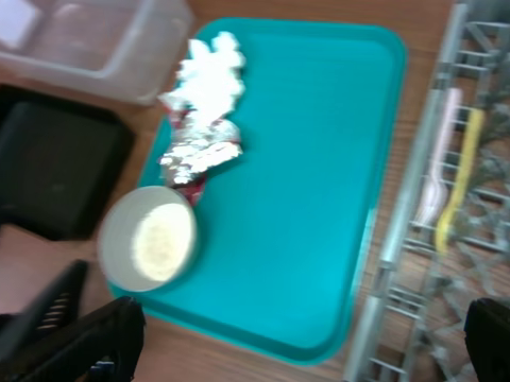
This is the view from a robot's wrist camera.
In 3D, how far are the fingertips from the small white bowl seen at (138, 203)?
38.5 centimetres
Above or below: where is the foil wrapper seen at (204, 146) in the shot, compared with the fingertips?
Above
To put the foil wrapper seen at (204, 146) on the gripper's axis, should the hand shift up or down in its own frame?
Down
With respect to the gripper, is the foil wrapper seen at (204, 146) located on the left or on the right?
Left
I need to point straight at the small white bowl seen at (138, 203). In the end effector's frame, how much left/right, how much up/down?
Left: 20.5 centimetres and down: 11.9 centimetres
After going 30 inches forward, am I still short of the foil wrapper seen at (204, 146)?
No
